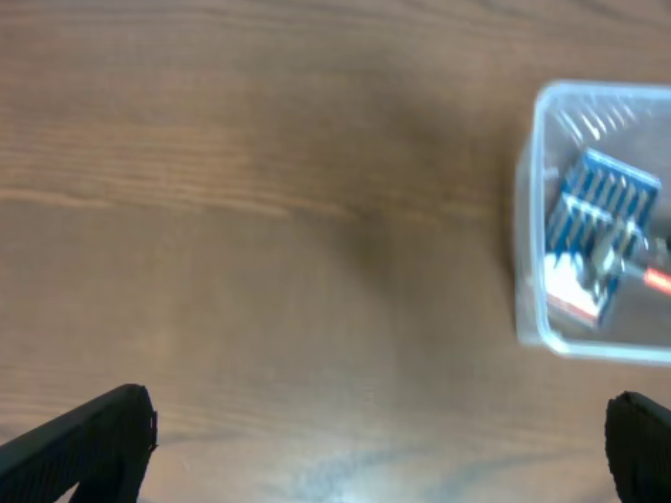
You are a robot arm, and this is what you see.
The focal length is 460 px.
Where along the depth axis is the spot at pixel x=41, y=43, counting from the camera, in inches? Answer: 19 in.
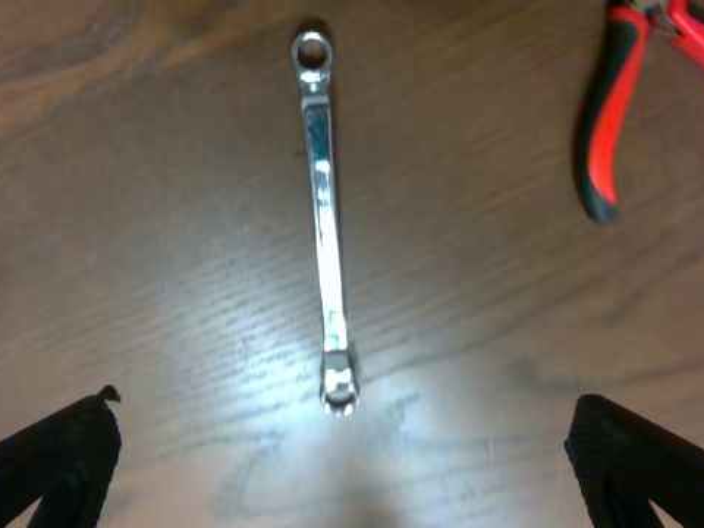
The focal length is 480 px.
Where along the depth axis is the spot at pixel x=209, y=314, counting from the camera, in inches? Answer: 9 in.
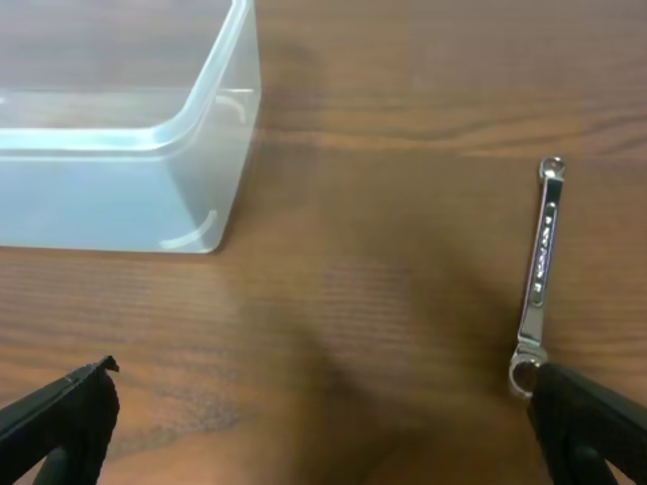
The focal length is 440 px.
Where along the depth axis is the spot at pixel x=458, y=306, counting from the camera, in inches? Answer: 9 in.
